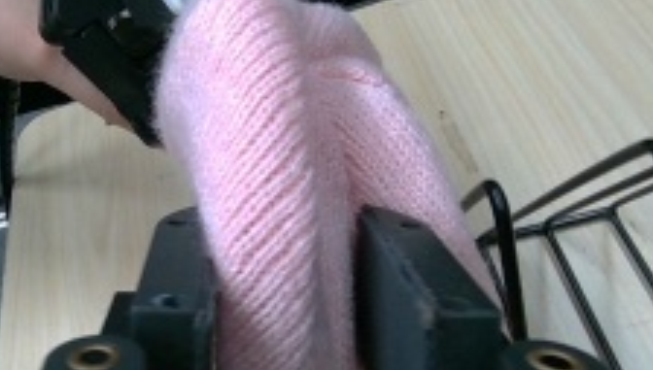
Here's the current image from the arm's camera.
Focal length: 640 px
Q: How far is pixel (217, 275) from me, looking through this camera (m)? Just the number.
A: 0.089
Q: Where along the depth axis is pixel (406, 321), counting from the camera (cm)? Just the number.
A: 8.4
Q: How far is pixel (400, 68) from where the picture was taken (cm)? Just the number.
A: 41.7
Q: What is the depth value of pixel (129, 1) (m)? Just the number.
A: 0.202
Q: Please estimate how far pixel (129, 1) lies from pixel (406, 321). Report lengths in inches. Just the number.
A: 6.3
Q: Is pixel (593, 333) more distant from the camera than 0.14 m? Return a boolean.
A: true
